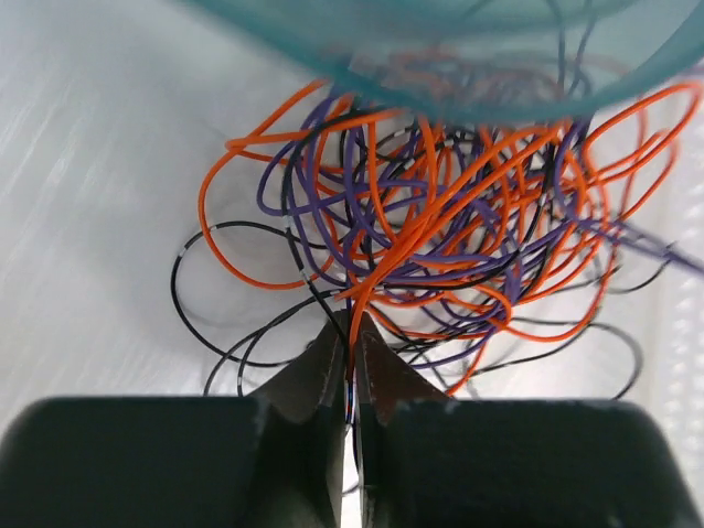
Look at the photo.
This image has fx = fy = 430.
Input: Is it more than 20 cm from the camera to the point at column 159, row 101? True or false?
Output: false
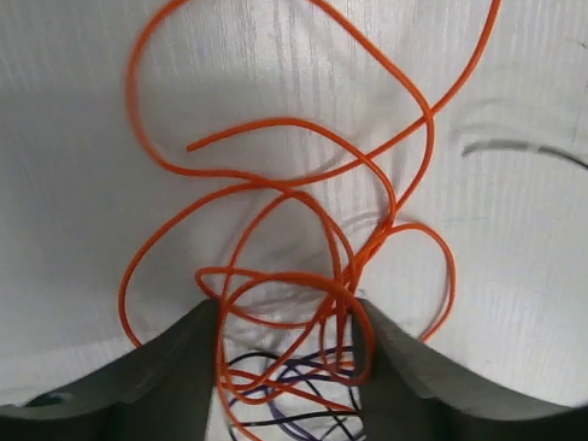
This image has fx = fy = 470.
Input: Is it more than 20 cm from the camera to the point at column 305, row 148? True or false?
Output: false
